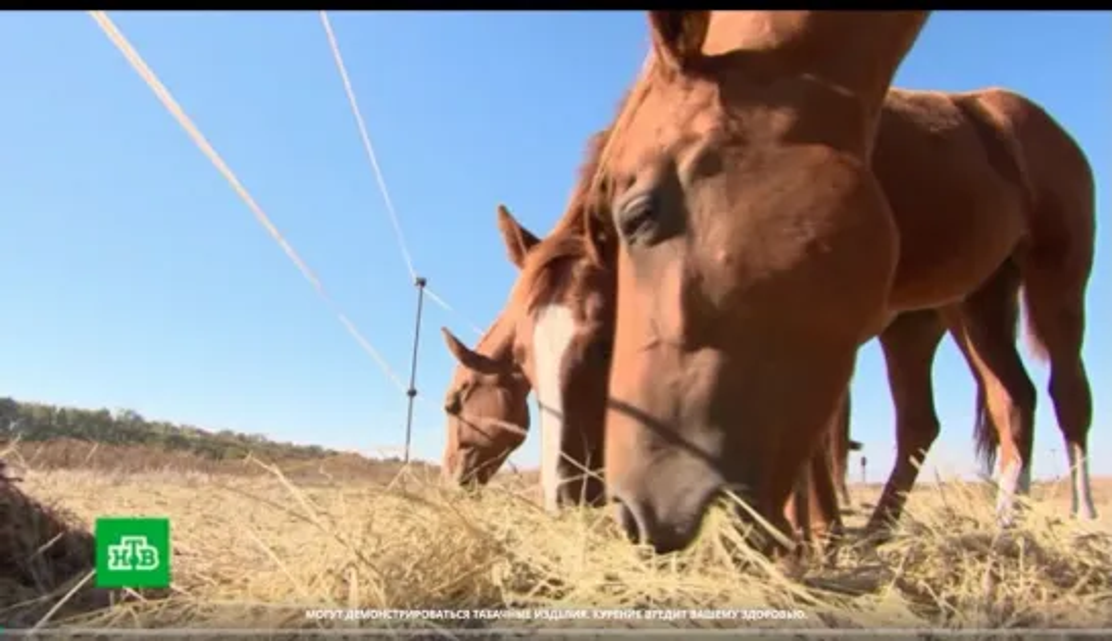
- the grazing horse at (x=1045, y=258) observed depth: 14.8 ft
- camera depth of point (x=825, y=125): 9.8 ft
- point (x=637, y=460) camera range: 9.3 ft
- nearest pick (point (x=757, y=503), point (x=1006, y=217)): Point (x=757, y=503)
